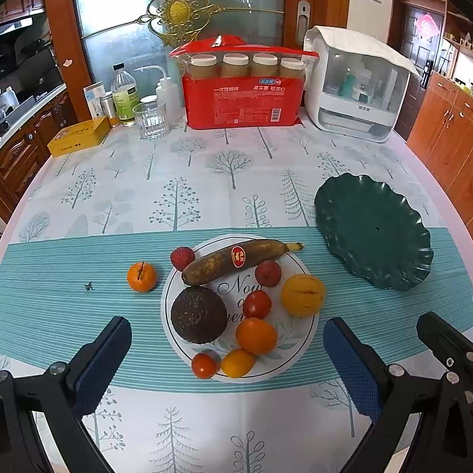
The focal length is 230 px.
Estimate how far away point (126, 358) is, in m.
0.250
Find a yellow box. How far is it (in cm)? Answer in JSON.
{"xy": [87, 134], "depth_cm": 48.8}
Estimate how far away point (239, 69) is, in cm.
38.6
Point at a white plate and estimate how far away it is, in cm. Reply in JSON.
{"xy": [297, 333], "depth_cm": 26.6}
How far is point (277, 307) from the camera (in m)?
0.285
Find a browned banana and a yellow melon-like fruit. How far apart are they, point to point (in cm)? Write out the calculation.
Browned banana: at (241, 255), depth ≈ 28.4 cm
Yellow melon-like fruit: at (303, 292), depth ≈ 24.3 cm
Gap across the image ≈ 7.5 cm
Depth gap = 28.4 - 24.3 = 4.1 cm
Distance = √(gap across the image² + depth gap²) = √(7.5² + 4.1²) = 8.5 cm
